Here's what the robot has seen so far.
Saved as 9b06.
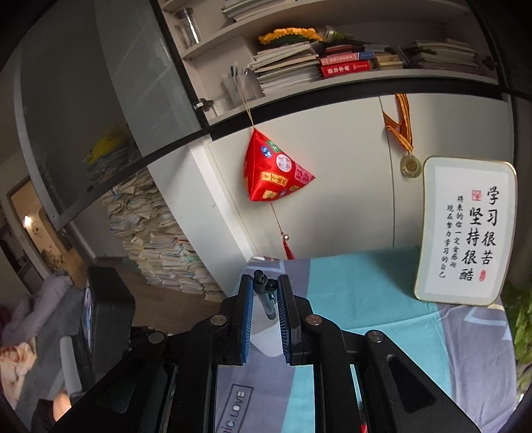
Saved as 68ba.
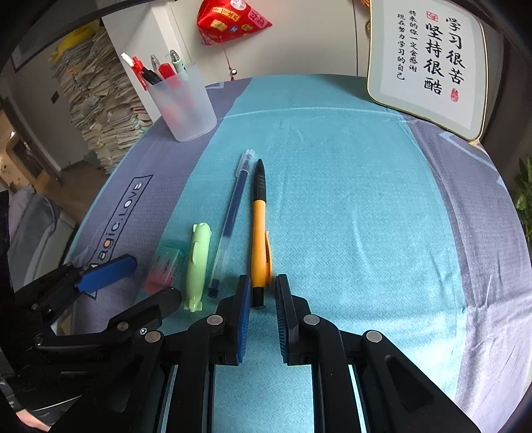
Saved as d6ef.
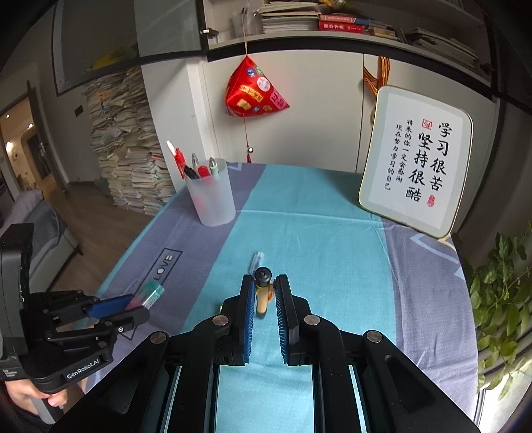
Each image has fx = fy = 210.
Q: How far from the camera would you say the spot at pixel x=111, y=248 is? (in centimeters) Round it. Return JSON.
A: {"value_cm": 108}
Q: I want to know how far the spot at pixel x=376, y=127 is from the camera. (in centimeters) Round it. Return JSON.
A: {"value_cm": 29}
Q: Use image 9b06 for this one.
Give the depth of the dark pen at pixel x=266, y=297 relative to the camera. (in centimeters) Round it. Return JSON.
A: {"value_cm": 12}
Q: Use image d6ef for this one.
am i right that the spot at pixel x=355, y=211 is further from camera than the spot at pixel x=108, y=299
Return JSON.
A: {"value": true}
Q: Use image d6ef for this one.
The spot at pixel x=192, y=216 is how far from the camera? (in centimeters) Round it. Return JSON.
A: {"value_cm": 37}
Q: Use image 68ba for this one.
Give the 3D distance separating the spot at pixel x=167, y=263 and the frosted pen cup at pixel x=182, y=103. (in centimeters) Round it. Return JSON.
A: {"value_cm": 19}
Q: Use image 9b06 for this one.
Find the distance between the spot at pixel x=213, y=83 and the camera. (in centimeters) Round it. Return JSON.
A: {"value_cm": 55}
